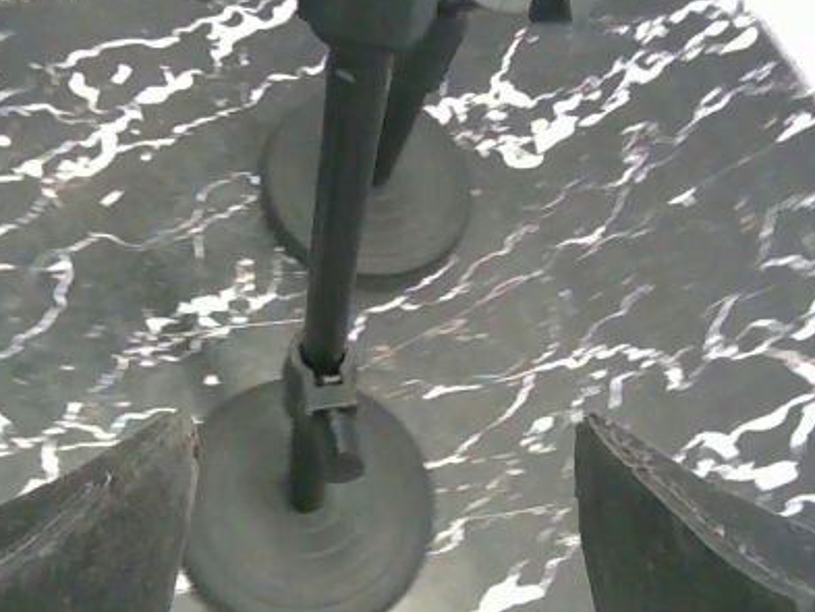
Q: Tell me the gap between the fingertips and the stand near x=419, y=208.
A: 270 millimetres.
